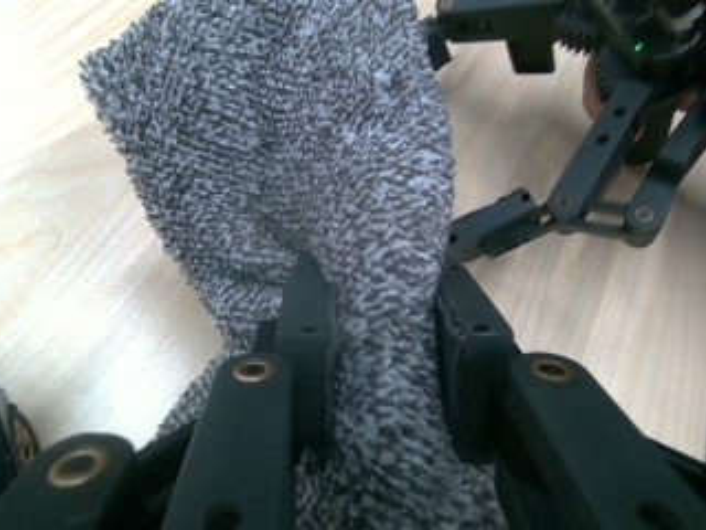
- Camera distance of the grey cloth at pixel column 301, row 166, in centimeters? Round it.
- ~10 centimeters
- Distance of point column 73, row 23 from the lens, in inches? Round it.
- ~8 inches
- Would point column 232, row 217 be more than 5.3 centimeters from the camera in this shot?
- yes
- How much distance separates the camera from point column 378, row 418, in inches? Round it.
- ~3 inches
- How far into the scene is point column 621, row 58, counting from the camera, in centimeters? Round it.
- ~16 centimeters
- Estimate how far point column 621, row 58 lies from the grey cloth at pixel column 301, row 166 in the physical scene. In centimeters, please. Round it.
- ~13 centimeters
